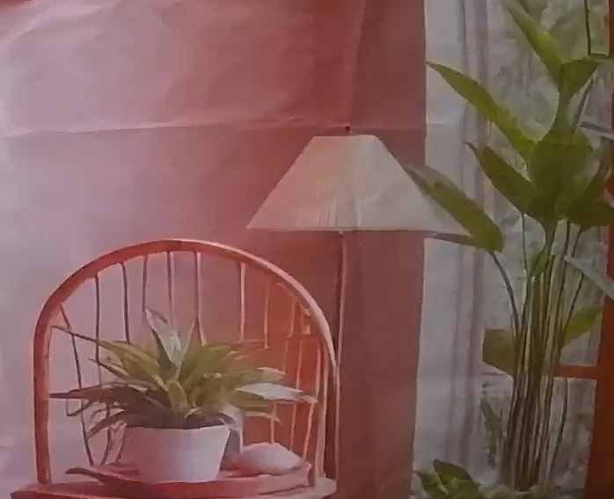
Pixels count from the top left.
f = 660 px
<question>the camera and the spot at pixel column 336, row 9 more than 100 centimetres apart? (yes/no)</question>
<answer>no</answer>
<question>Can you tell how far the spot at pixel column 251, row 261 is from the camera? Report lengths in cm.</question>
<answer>82.7 centimetres</answer>
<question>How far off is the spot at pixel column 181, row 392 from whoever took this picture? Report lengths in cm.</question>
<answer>84.3 centimetres</answer>
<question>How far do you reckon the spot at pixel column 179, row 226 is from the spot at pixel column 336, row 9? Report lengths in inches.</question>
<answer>13.2 inches</answer>
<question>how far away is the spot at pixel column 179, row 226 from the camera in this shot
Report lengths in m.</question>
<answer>0.810 metres</answer>
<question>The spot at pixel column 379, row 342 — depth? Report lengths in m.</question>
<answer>0.864 metres</answer>
